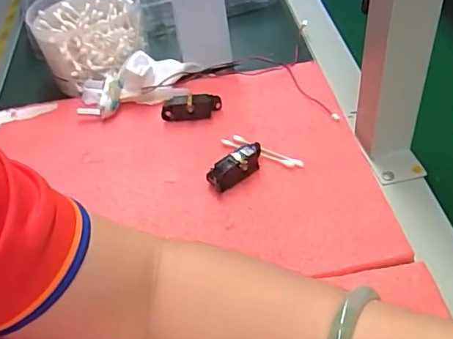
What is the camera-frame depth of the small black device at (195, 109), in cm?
48.4
